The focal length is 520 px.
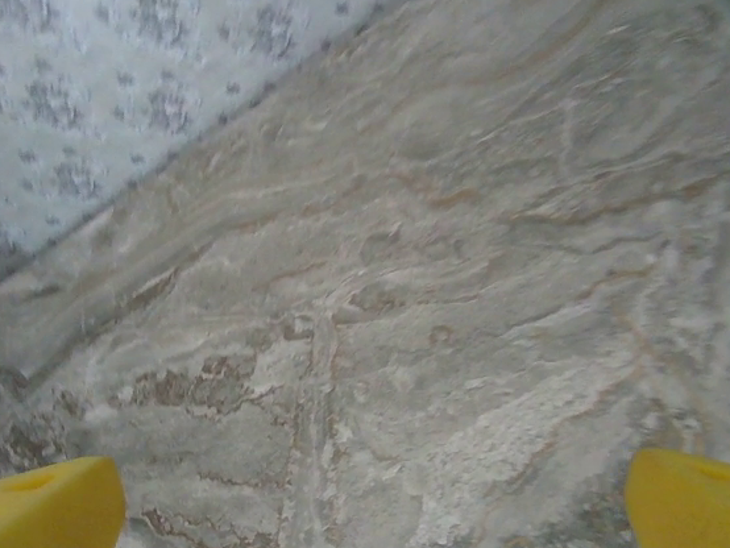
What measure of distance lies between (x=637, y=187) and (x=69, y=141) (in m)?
0.442

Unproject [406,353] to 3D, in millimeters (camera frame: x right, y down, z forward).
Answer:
(26, 50, 320)

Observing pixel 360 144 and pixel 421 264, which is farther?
pixel 360 144

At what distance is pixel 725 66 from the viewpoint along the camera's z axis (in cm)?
29.1

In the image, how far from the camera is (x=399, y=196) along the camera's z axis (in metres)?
0.359

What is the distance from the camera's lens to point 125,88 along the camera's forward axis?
0.422 metres

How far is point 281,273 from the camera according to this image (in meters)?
0.383

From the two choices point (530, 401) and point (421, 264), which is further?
point (421, 264)

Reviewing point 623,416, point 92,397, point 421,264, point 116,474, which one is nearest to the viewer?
point 116,474

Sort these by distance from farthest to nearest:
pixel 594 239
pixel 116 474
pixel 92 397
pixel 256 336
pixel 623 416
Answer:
pixel 92 397
pixel 256 336
pixel 594 239
pixel 623 416
pixel 116 474

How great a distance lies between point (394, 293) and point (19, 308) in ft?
1.341

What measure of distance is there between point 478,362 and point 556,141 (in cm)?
14.7

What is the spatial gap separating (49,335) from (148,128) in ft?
0.705

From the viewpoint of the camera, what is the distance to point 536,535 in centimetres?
25.7

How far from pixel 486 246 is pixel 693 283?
11.3 cm

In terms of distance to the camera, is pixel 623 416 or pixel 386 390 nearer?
pixel 623 416

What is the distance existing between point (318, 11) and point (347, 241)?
20.0 cm

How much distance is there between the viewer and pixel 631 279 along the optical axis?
277mm

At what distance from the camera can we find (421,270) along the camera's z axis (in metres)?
0.334

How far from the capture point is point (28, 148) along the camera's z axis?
1.432 ft

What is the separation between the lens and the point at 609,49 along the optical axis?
32.6 centimetres

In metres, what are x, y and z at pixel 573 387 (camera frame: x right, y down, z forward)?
(0.112, 0.061, 0.272)

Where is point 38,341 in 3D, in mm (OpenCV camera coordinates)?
(-309, 64, 485)
